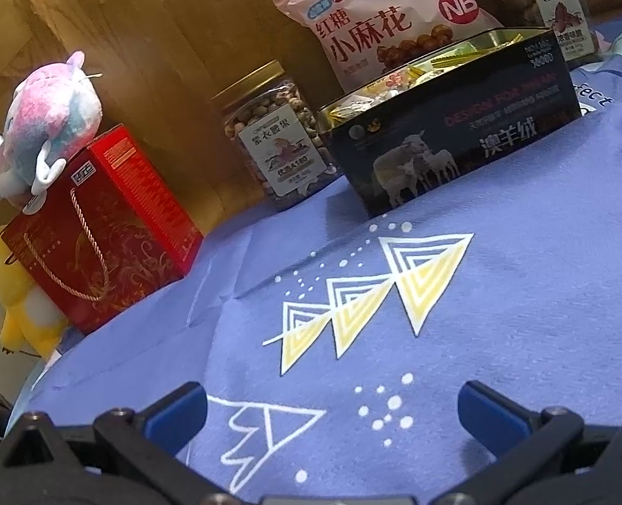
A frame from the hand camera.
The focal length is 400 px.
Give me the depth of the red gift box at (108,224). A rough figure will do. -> around 42 centimeters
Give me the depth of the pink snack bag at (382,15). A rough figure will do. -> around 37 centimeters
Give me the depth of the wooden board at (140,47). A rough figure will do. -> around 44 centimeters
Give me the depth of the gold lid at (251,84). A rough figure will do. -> around 41 centimeters
